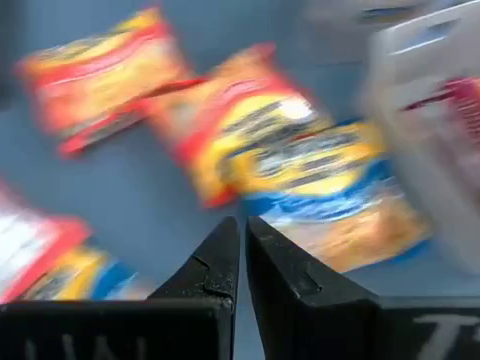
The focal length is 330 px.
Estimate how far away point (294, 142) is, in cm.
24.4
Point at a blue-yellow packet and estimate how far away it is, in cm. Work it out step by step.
Location: (315, 183)
Endpoints: (296, 140), (363, 265)
Span in pixels = √((363 − 296)² + (265 − 140)²) = 142 px
Physical span ≈ 9.9 cm
Distance = focal length × physical span / span in pixels = 330 × 9.9 / 142 = 23.0 cm
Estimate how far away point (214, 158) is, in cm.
23.4
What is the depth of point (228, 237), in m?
0.088
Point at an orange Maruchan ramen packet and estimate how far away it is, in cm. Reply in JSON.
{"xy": [89, 75], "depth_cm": 25.1}
